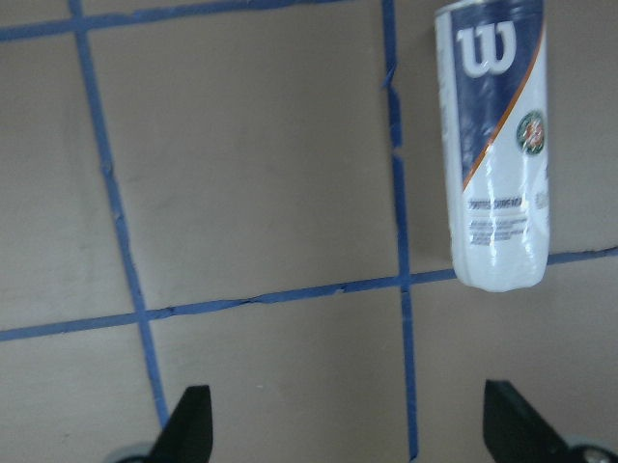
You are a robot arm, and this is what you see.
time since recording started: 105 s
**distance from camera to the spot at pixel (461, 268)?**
Around 36.3 cm

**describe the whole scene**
The view looks down on a beige-grey tiled surface with blue lines between the tiles. A white and navy tube with a W logo and an orange stripe is at the upper right. Dark gripper fingertips show at the bottom edge.

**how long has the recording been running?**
105 s

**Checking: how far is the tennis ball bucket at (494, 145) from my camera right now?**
Around 31.8 cm

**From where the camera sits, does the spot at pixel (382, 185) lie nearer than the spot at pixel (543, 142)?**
No

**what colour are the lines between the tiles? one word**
Blue

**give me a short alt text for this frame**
A Wilson-style tube with a white and navy label on a tiled surface, seen from a gripper camera.

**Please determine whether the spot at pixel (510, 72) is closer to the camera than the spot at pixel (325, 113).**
Yes

